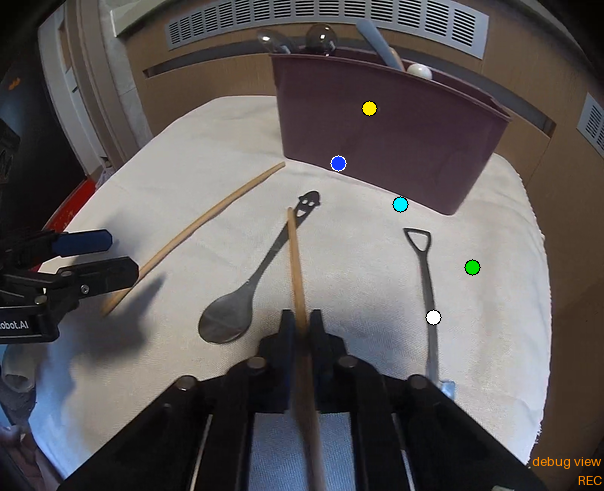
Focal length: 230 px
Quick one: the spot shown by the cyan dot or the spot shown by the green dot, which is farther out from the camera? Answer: That would be the spot shown by the cyan dot.
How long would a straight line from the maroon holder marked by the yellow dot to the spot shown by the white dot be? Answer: They're about 146 millimeters apart.
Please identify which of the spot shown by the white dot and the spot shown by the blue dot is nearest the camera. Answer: The spot shown by the white dot sits closer.
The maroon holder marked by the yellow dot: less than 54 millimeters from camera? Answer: no
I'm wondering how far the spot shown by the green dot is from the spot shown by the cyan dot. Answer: About 78 millimeters apart.
